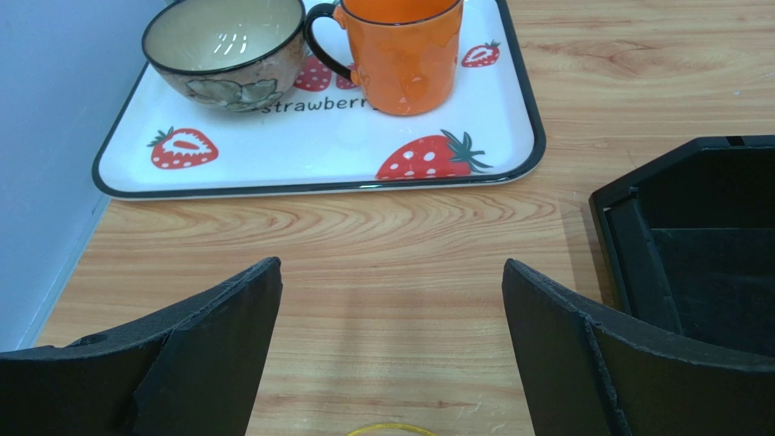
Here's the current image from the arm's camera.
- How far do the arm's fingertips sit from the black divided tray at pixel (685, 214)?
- Around 213 millimeters, I'd say.
